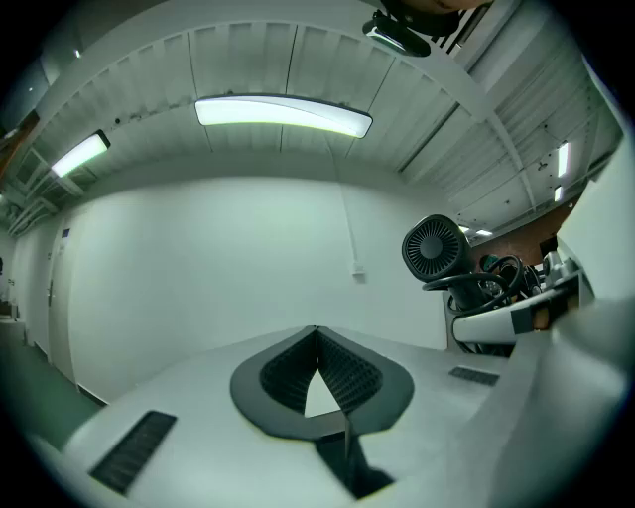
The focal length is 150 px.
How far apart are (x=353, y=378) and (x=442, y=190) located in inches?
119.19

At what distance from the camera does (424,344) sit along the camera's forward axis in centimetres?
107.0

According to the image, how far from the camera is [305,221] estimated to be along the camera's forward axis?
115.0 centimetres

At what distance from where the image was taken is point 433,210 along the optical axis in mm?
1684

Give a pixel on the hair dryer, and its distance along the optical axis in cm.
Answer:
(436, 249), 12.8 cm

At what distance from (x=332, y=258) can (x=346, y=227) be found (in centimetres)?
30.6

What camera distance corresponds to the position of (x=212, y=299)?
2.706 ft

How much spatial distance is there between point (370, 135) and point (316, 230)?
4.027 feet

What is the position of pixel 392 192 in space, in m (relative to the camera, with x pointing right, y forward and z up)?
(0.849, 1.542, 0.696)

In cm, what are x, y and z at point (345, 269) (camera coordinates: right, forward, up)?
(20.8, 111.0, -11.8)

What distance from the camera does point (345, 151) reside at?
1.462m

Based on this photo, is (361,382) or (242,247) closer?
(361,382)

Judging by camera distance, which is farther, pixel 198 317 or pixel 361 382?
pixel 198 317

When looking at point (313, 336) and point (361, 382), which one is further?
point (313, 336)

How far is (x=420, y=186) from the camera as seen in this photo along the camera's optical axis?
5.883 ft

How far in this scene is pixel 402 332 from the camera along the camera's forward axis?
41.63 inches

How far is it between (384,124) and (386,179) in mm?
618

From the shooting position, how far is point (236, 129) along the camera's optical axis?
1.016 meters
